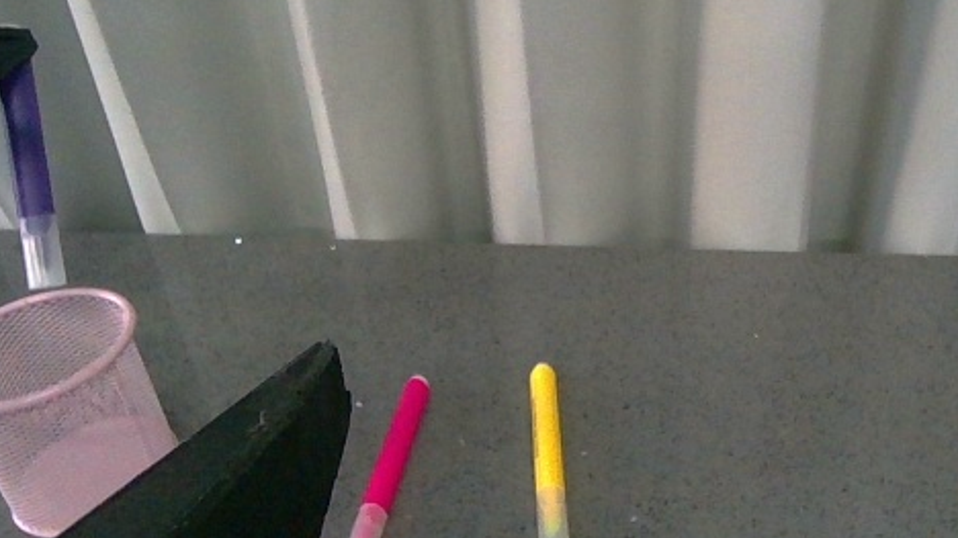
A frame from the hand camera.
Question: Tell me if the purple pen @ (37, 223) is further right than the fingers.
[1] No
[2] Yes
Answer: [1]

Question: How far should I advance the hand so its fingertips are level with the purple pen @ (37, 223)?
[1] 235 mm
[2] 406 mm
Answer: [1]

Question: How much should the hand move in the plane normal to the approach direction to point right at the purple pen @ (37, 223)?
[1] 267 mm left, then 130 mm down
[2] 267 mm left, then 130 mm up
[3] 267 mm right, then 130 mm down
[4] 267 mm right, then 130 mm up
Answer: [1]

